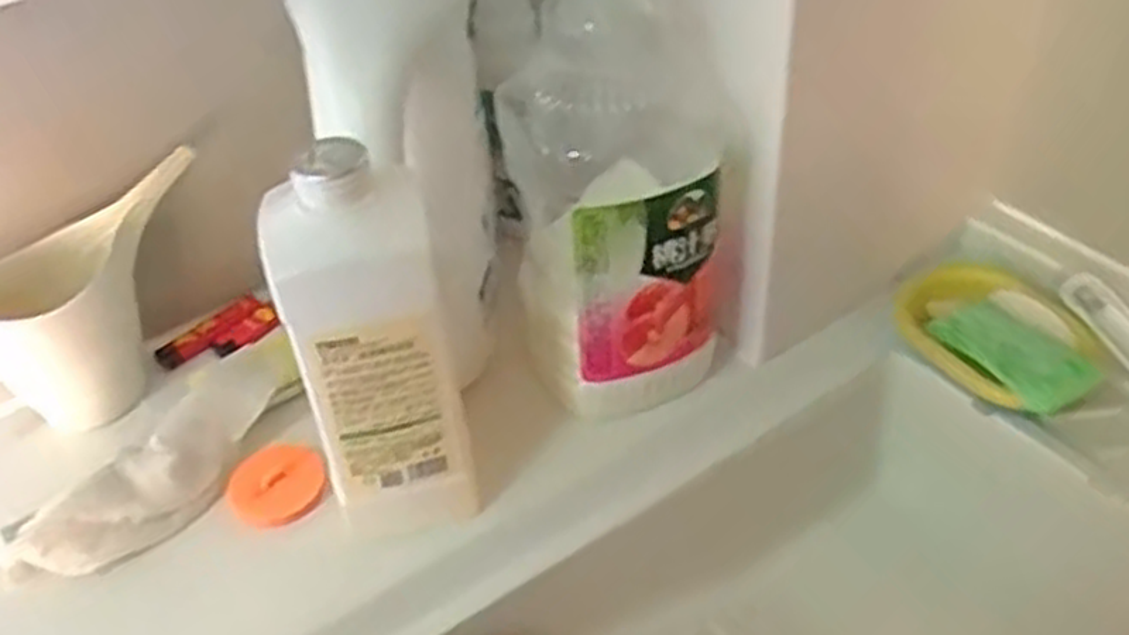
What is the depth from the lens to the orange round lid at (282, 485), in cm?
60.9
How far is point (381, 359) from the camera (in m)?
0.505
